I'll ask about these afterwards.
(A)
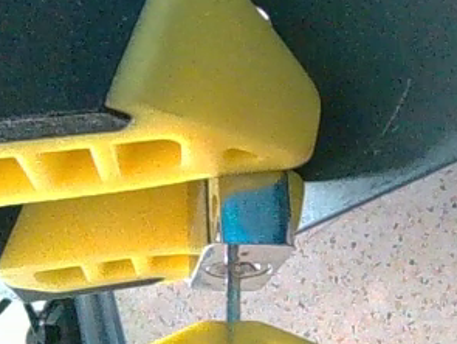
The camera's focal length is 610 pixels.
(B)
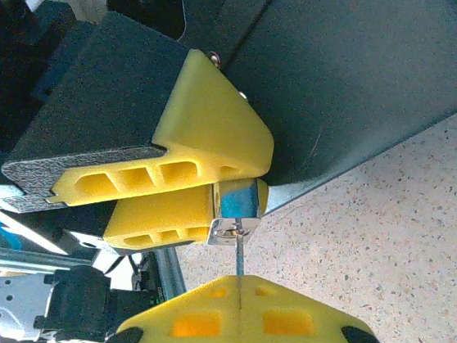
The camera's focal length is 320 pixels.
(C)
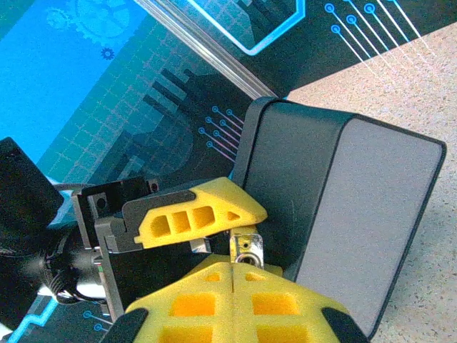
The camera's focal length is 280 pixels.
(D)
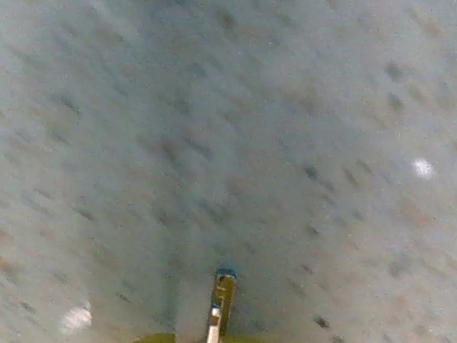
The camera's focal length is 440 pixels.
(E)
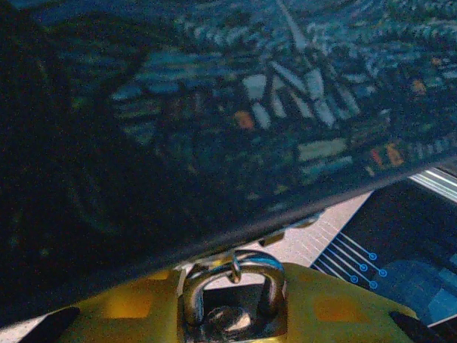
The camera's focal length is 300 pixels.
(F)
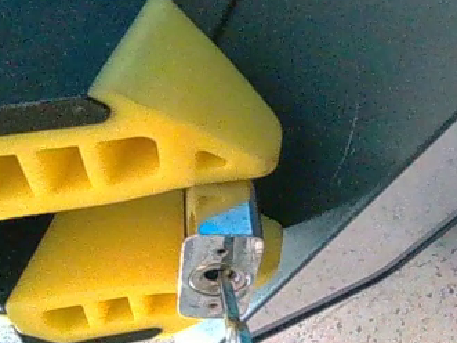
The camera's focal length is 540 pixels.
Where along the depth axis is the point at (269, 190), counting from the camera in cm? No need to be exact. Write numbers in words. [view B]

thirteen centimetres

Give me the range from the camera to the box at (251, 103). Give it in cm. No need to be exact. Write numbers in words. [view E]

six centimetres

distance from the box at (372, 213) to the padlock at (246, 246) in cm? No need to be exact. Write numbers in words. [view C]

seven centimetres

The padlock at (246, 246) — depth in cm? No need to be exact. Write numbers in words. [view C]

thirteen centimetres

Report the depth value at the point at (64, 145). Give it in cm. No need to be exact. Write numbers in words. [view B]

eight centimetres

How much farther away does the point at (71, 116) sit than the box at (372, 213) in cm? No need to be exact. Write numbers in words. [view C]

fifty centimetres

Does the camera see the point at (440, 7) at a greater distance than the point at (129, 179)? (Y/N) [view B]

N

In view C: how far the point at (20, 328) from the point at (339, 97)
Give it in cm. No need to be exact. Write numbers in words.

eighty-four centimetres

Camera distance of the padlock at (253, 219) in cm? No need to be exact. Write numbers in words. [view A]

ten centimetres

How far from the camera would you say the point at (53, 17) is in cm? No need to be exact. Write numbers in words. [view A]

eight centimetres

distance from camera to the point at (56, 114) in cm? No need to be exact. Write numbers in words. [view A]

eight centimetres

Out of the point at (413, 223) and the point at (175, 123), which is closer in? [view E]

the point at (175, 123)

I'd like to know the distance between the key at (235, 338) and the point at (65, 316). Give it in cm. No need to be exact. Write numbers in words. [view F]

five centimetres

